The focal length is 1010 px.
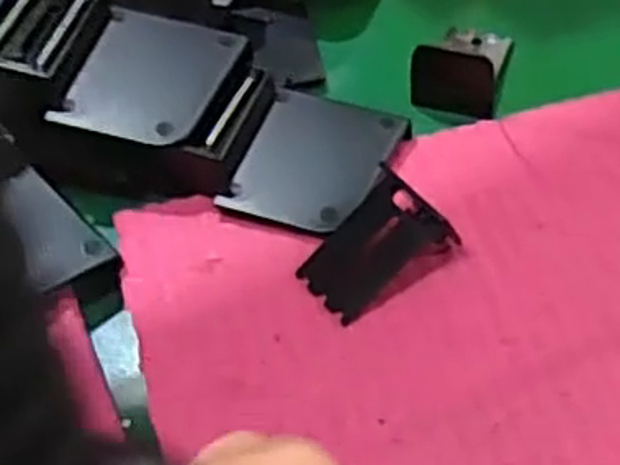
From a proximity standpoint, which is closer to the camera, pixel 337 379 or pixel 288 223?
pixel 337 379

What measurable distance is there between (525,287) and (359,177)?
87 millimetres

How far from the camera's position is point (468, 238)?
41.4 cm

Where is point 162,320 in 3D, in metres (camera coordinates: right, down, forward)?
(-0.057, 0.035, 0.404)

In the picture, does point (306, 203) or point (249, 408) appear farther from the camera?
point (306, 203)

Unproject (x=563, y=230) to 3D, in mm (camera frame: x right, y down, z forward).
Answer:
(106, -1, 412)

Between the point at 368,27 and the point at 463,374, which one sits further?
the point at 368,27

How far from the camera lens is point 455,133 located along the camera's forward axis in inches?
17.78

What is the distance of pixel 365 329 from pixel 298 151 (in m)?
0.09

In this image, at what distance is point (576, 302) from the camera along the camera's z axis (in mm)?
388

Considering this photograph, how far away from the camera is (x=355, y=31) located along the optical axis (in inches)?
20.29

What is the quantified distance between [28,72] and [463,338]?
0.20m

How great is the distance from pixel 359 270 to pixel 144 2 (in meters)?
0.17

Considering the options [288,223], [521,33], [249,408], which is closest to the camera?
[249,408]

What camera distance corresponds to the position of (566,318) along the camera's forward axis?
384 mm

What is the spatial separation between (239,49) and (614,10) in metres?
0.20

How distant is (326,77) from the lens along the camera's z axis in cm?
49.5

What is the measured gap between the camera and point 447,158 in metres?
0.44

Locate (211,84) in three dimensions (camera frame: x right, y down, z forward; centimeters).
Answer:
(-4.0, -6.2, 44.2)

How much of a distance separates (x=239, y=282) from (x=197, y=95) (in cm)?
8.3

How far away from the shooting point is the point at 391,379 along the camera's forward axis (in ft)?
1.24

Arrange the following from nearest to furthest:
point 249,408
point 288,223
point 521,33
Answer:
point 249,408
point 288,223
point 521,33

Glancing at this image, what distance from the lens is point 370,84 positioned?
1.624ft
